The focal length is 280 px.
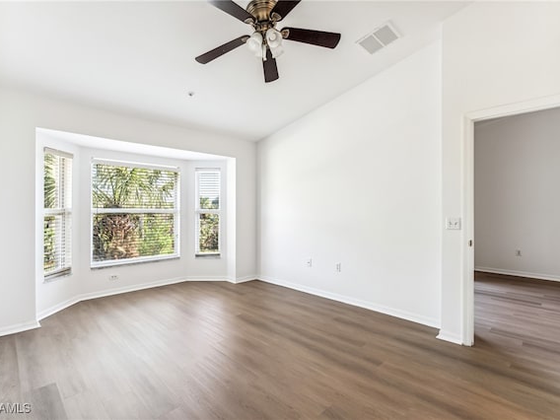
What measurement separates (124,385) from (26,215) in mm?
2295

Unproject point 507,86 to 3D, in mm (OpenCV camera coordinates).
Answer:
(2062, -1124, 2570)

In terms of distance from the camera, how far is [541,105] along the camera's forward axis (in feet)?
7.84

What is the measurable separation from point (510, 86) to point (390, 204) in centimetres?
160

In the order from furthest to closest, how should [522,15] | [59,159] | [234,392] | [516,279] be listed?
[516,279] > [59,159] > [522,15] > [234,392]

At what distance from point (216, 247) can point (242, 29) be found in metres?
3.76

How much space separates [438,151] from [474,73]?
80cm

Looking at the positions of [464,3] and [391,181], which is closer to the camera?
[464,3]

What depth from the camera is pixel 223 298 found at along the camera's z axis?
4232 millimetres

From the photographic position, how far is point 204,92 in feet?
11.6

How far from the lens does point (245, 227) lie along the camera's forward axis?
208 inches

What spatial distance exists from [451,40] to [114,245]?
5243 mm

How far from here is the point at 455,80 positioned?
9.44ft

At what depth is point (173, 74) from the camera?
123 inches

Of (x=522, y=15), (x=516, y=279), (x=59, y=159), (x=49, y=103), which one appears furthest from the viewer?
(x=516, y=279)

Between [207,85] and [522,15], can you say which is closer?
[522,15]

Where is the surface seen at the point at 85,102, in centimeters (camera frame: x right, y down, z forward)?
(-236, -131, 338)

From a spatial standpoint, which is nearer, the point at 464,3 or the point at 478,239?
the point at 464,3

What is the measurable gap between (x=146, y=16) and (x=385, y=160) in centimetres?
295

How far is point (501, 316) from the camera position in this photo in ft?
11.3

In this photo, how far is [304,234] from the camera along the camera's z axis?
15.1 ft

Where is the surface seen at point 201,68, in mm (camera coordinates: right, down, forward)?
(-865, -1558, 3091)

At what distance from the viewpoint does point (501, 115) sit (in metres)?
2.61
